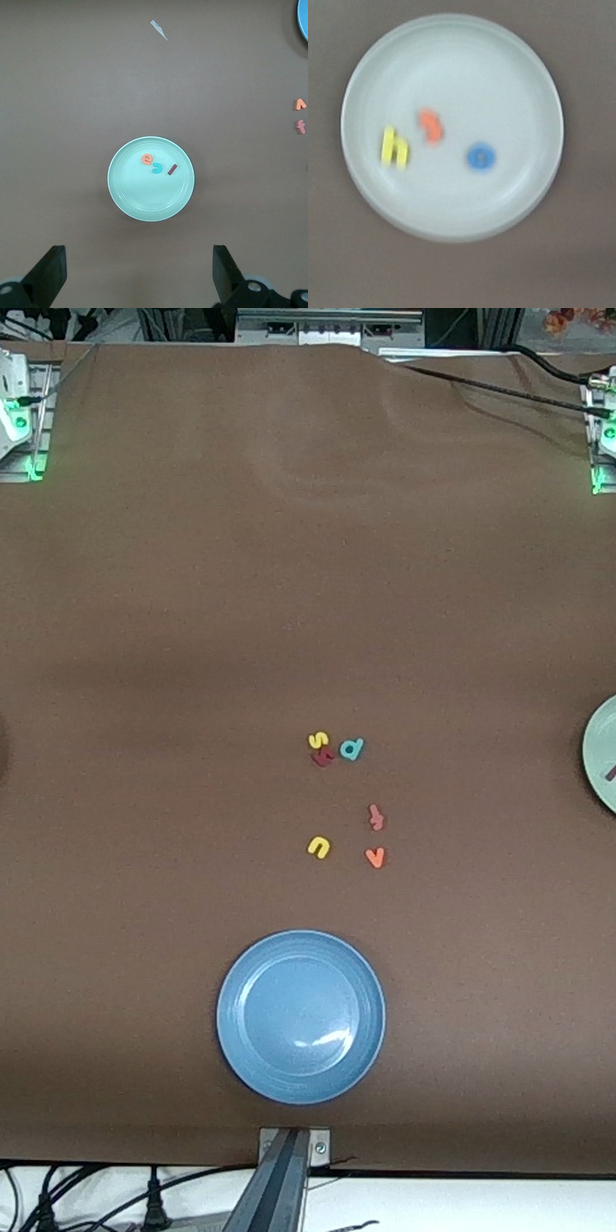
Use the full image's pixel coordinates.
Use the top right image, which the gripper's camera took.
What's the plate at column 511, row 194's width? about 19.7 centimeters
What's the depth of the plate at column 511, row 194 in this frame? about 48.8 centimeters
